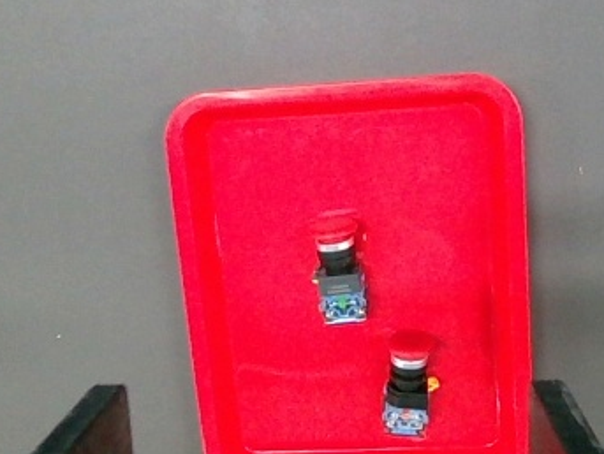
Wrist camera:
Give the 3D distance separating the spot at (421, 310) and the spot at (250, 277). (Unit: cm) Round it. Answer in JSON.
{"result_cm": 14}

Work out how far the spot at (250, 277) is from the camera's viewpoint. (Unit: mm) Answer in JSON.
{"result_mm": 569}

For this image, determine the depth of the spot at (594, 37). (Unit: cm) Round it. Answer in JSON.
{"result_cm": 48}

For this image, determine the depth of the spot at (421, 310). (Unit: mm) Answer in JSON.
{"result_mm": 551}

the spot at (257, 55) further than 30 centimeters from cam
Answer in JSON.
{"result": true}

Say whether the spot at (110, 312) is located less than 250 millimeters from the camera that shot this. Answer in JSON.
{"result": false}

